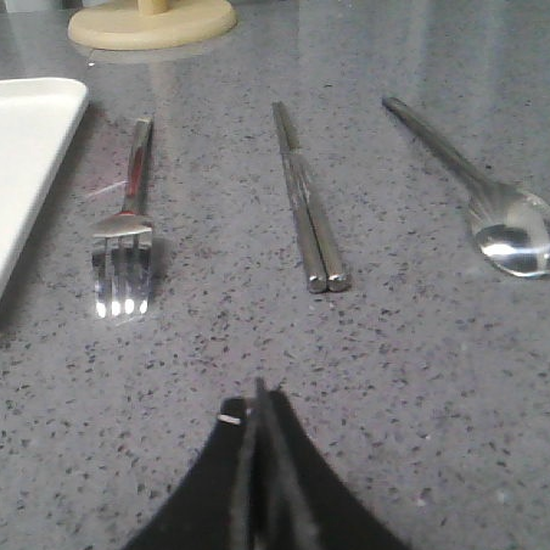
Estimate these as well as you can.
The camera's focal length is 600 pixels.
> The fork at pixel [122, 234] and the spoon handle at pixel [411, 118], which one is more close to the robot fingers?
fork
> Move the jaws to point at the fork-like handle at pixel [141, 140]: how far each way in cm?
left: 6.2 / up: 2.6
> How far away along the pointing direction is the fork-like handle at pixel [141, 140] from the gripper fingertips in cm?
23.5
